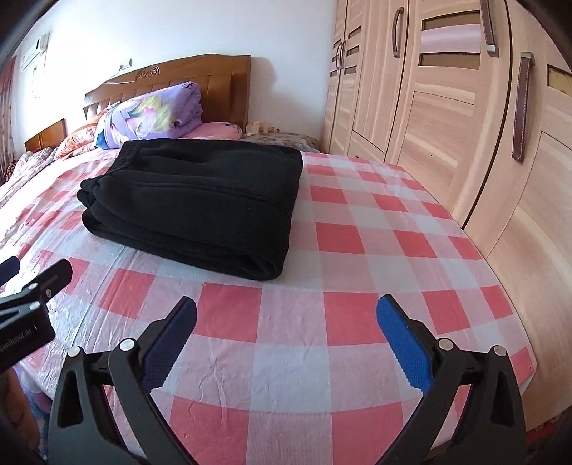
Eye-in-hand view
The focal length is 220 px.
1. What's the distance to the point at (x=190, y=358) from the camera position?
14.3 cm
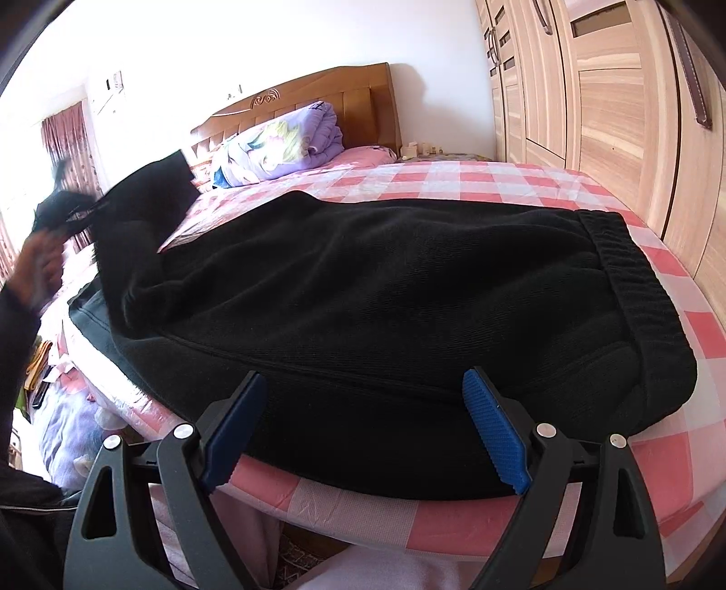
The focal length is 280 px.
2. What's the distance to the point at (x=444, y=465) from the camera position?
9.7 cm
